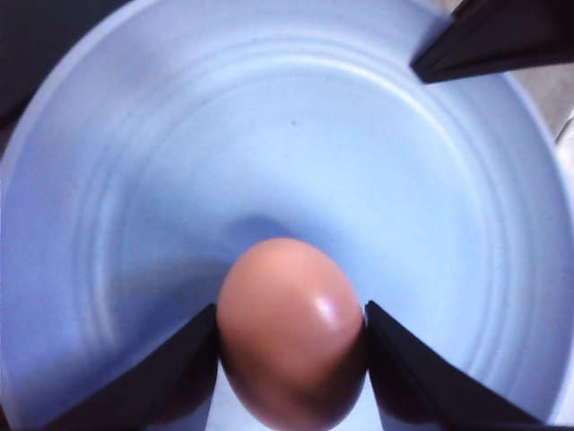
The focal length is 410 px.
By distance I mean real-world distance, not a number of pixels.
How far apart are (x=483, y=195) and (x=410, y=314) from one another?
64 millimetres

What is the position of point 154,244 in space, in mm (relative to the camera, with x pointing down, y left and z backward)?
(11, 54, -154)

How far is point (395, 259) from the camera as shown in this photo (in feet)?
0.561

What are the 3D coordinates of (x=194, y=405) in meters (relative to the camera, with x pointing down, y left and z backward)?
(0.045, 0.025, -0.097)

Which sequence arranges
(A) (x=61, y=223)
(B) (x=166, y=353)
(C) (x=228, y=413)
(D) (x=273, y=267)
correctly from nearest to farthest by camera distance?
1. (B) (x=166, y=353)
2. (D) (x=273, y=267)
3. (A) (x=61, y=223)
4. (C) (x=228, y=413)

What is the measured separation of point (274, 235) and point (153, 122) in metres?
0.064

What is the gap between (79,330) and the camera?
0.451ft

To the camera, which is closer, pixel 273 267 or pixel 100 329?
pixel 273 267

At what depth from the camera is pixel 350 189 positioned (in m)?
0.171

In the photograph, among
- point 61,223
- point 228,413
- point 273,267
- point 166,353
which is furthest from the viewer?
point 228,413

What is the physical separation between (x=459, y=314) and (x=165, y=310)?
12.2cm

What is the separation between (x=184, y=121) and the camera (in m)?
0.163

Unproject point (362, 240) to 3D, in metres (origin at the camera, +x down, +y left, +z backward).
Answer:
(0.010, -0.027, -0.169)

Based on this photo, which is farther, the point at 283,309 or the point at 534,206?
the point at 534,206

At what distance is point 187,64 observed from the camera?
157 mm

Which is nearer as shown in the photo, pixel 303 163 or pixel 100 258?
pixel 100 258

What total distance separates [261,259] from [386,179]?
0.082 meters

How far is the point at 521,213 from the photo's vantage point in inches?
7.13

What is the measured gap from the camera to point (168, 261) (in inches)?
6.10

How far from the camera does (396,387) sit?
3.71 inches

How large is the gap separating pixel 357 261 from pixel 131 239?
0.290ft

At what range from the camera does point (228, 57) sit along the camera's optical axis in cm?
16.3

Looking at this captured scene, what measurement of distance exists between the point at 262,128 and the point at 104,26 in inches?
2.57
